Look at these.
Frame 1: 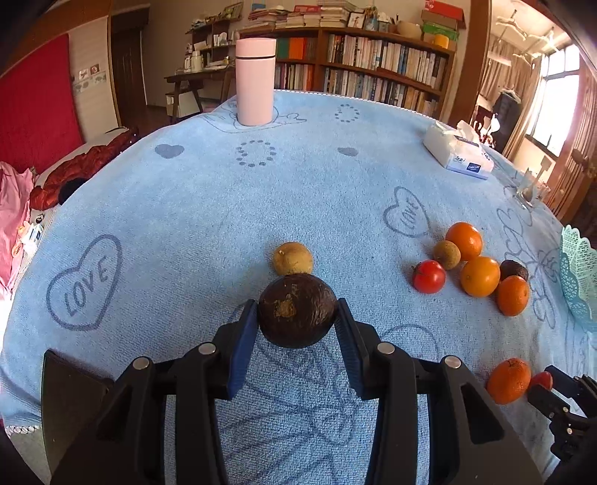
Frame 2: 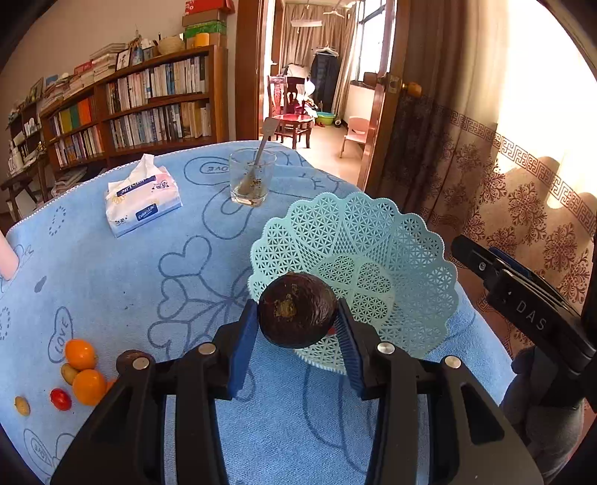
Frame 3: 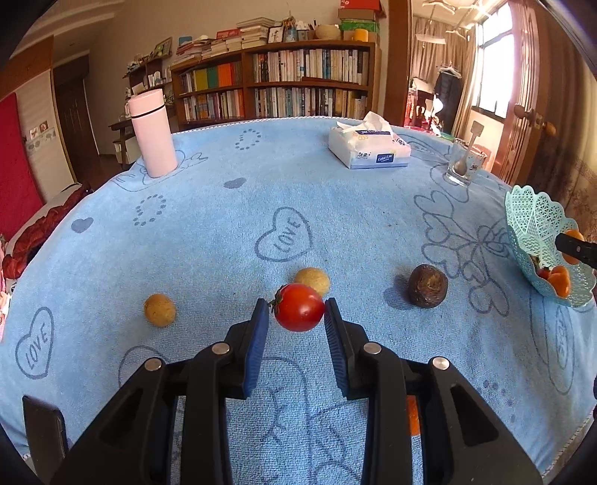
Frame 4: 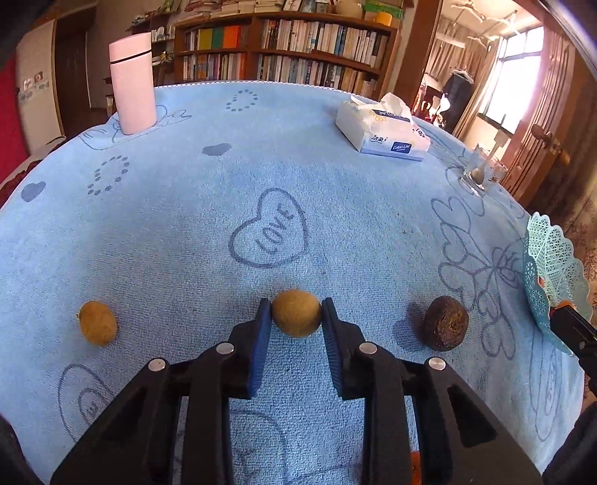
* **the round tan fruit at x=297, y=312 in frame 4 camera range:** 11.3 cm
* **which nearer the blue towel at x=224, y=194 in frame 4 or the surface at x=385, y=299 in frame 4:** the surface at x=385, y=299 in frame 4
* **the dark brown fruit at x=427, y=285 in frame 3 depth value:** 16.7 cm
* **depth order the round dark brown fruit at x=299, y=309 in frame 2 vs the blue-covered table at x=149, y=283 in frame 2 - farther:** the blue-covered table
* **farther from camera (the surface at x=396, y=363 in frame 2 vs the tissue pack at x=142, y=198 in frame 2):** the tissue pack at x=142, y=198 in frame 2
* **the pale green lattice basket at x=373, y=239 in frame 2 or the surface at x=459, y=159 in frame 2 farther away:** the surface at x=459, y=159 in frame 2
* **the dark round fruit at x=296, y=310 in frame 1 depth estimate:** 10.7 cm
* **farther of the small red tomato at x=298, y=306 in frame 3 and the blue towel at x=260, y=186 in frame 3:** the blue towel
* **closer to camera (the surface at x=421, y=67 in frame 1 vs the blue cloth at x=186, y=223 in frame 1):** the blue cloth at x=186, y=223 in frame 1
